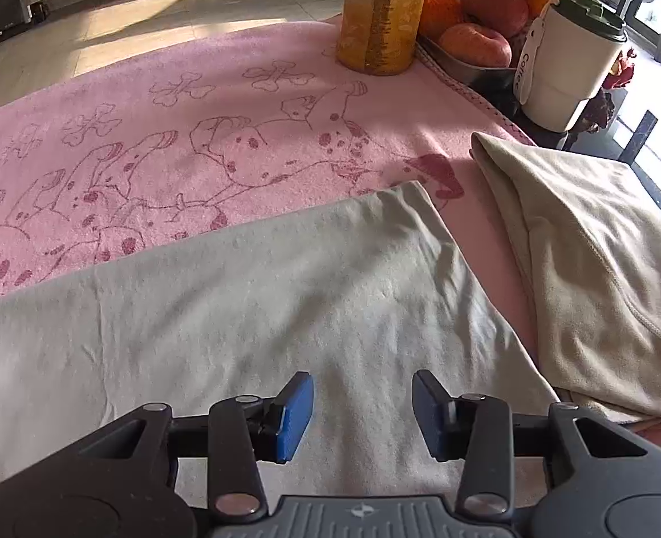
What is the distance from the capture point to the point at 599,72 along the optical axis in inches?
12.99

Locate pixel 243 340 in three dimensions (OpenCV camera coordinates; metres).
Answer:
(-0.050, 0.040, 0.237)

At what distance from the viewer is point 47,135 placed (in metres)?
0.351

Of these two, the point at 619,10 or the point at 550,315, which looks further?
the point at 619,10

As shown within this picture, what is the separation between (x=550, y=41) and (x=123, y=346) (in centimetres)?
44.6

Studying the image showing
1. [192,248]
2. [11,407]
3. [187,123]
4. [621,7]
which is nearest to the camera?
[11,407]

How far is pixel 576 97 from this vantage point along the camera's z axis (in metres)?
0.361

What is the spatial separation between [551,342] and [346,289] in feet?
0.422

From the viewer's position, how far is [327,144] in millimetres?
349

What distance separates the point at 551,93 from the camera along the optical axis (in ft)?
1.221

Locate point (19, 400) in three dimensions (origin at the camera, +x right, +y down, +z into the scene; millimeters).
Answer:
(-190, 76, 196)

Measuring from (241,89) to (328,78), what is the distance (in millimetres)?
93

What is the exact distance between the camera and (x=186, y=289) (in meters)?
0.254

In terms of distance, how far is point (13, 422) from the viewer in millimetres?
186

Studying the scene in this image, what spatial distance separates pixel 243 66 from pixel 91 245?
0.265 m

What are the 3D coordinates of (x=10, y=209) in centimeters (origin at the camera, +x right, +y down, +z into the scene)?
(-28.2, -5.3, 29.1)

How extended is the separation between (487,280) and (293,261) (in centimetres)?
13.0

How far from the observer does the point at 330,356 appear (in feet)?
0.753

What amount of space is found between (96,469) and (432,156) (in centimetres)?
33.6

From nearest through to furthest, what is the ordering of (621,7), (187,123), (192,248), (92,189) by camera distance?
(192,248) → (92,189) → (187,123) → (621,7)

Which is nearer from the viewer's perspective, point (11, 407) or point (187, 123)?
point (11, 407)

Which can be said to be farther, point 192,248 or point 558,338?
point 192,248

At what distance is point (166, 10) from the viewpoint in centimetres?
145.9
